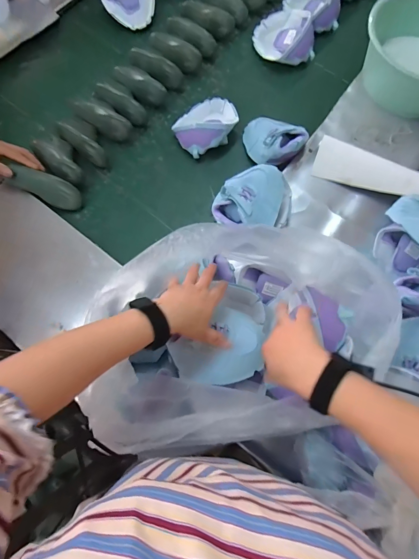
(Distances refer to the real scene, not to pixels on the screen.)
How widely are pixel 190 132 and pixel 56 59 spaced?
46.2 centimetres

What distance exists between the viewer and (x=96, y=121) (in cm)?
72.5

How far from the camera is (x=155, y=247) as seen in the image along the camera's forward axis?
18.34 inches

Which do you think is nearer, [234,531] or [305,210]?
[234,531]

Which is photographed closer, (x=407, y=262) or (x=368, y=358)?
(x=368, y=358)

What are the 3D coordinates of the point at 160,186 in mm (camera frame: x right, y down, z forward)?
(-116, -217, 734)

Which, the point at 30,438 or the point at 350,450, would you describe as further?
the point at 350,450

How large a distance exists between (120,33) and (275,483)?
1094 millimetres

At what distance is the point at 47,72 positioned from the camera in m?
0.833

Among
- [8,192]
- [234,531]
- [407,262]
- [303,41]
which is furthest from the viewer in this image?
[303,41]

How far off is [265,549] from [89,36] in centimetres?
113.6

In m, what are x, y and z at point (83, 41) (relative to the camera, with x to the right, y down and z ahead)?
(-0.349, -0.659, 0.863)

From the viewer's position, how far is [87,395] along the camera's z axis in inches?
14.95

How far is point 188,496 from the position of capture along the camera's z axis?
228mm

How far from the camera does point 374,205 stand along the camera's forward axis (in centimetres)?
68.1

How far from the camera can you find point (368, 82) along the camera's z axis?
791mm

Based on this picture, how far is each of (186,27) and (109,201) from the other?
0.505m

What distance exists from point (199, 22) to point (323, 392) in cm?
94.6

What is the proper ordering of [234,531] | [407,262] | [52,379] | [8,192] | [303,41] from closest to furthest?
[234,531]
[52,379]
[407,262]
[8,192]
[303,41]

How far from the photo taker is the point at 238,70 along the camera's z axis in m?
0.840

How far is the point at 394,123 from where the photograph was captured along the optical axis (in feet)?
2.448

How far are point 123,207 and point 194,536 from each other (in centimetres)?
64.8

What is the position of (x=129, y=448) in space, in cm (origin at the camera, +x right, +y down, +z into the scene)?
(-10.7, 22.6, 41.8)
